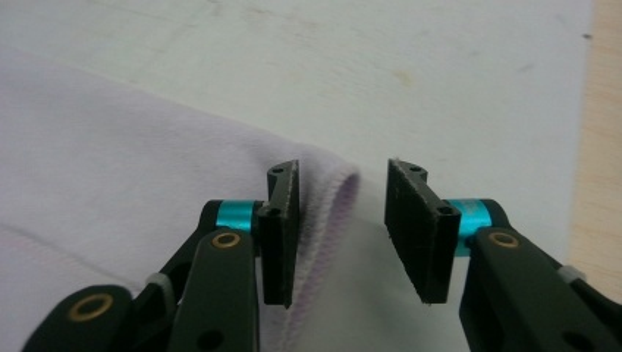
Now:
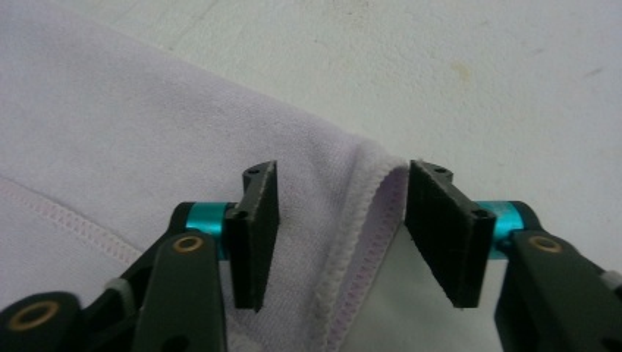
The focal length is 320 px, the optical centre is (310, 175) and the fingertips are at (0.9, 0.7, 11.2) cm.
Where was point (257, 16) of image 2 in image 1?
[213, 46]
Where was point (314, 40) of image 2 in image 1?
[266, 62]
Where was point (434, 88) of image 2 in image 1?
[379, 95]
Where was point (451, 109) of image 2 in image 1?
[394, 113]
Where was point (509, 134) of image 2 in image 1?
[450, 131]
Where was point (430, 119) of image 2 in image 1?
[375, 124]
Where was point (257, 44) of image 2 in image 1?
[214, 71]
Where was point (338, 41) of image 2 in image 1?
[288, 61]
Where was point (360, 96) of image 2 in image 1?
[309, 108]
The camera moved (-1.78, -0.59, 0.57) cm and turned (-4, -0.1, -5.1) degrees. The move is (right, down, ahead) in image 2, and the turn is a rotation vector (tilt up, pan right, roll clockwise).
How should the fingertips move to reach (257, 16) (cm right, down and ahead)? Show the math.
Same point in image 1: (213, 46)
Lens distortion: small
Without the rotation = (213, 46) rotated by (4, 0.1, 5.1) degrees = (224, 11)
Shift in x = 224 - 257 = -33 px
Pixels from centre = 224 - 310 = -86 px
Depth = (focal length · move right - pixels from centre · move ahead) / shift = (320 · (-1.78) - (-86) · 0.57) / (-33) = (-569.6 - (-49.02)) / (-33) = -520.58 / (-33) = 15.8 cm
Right of the camera = (x - centre x) · depth / focal length = (257 - 310) · 15.8 / 320 = -2.6 cm
Down from the camera = (y - centre y) · depth / focal length = (16 - 175) · 15.8 / 320 = -7.9 cm
Offset = (right, down, depth) - fingertips = (-2.6, -7.9, 15.8) - (0.9, 0.7, 11.2) = (-3.5, -8.6, 4.6) cm
If I closed now, would that point be between the fingertips? no
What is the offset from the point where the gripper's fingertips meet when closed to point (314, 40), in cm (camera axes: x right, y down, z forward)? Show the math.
Same point in image 1: (266, 62)
Lens distortion: small
Without the rotation = (266, 62) rotated by (4, 0.1, 5.1) degrees = (277, 33)
Shift in x = 277 - 314 = -37 px
Pixels from centre = 277 - 310 = -33 px
Depth = (focal length · move right - pixels from centre · move ahead) / shift = (320 · (-1.78) - (-33) · 0.57) / (-37) = (-569.6 - (-18.81)) / (-37) = -550.79 / (-37) = 14.9 cm
Right of the camera = (x - centre x) · depth / focal length = (314 - 310) · 14.9 / 320 = 0.2 cm
Down from the camera = (y - centre y) · depth / focal length = (40 - 175) · 14.9 / 320 = -6.3 cm
Offset = (right, down, depth) - fingertips = (0.2, -6.3, 14.9) - (0.9, 0.7, 11.2) = (-0.7, -7.0, 3.7) cm
If I closed now, would that point be between the fingertips? no
